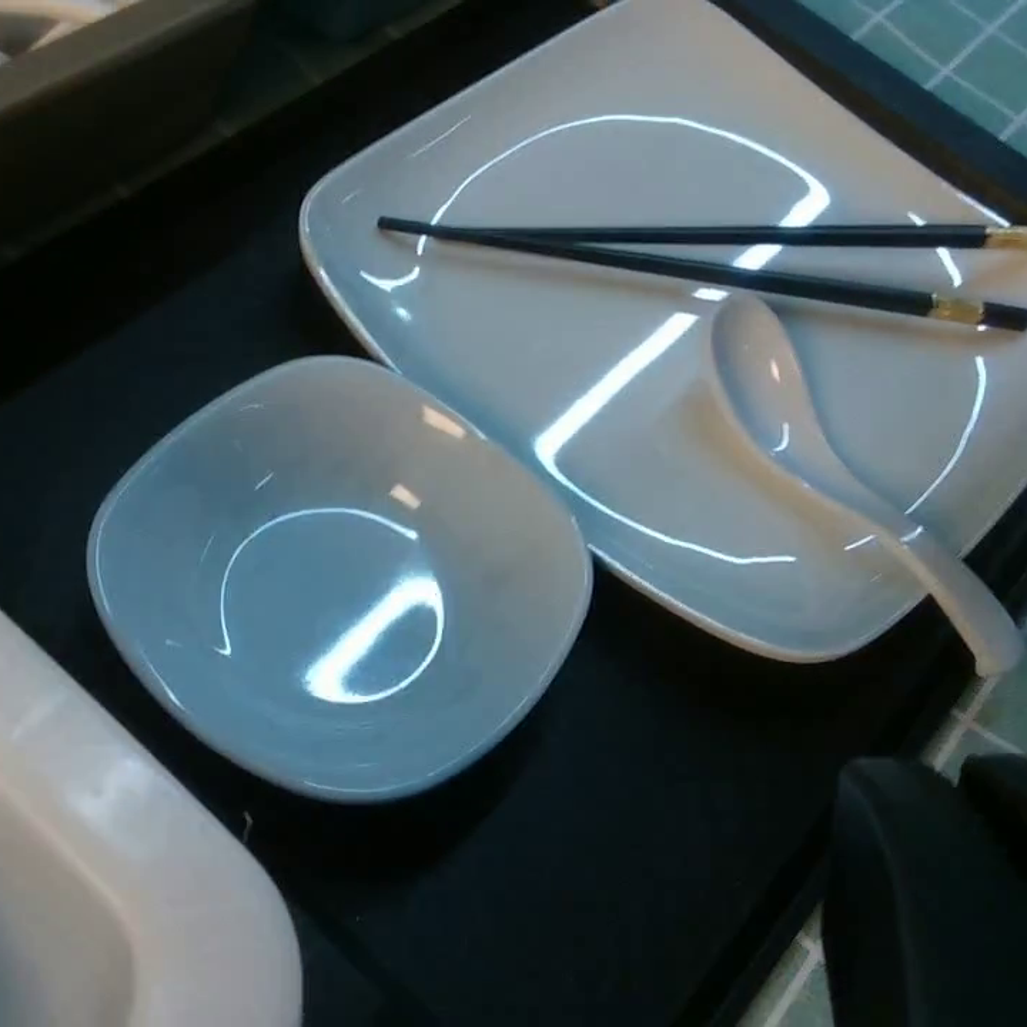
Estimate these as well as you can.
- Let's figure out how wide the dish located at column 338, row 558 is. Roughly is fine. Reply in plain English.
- About 126 millimeters.
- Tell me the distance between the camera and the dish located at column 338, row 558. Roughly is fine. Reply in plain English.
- Close to 380 millimeters.
